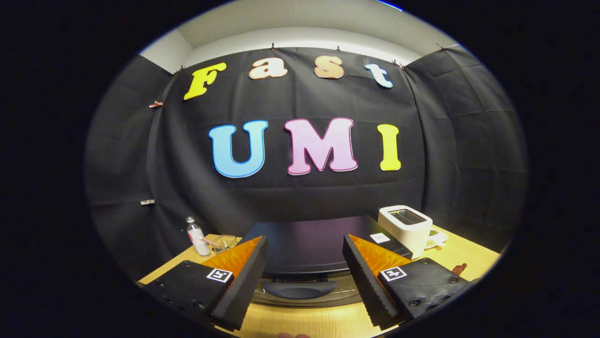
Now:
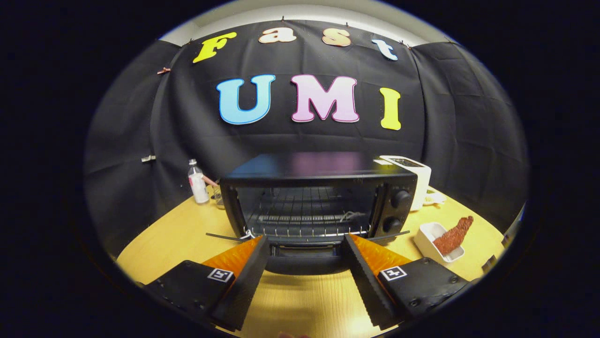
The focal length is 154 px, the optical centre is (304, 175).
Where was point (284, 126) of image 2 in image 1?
[281, 179]
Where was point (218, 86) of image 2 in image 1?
[210, 133]
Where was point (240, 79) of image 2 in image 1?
[232, 125]
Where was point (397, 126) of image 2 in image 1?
[397, 166]
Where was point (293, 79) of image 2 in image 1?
[287, 125]
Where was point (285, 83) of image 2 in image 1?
[279, 130]
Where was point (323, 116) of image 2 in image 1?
[320, 167]
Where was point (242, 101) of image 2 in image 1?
[235, 151]
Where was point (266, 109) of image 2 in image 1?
[260, 162]
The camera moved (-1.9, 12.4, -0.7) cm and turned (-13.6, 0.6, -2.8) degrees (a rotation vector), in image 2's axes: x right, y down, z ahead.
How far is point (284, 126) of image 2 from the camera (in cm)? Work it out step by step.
Match in image 1: (281, 179)
Lens distortion: too large to triangulate
Estimated depth ≈ 74.1 cm
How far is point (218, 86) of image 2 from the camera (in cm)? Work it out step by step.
Match in image 1: (210, 133)
Lens distortion: too large to triangulate
Estimated depth ≈ 60.6 cm
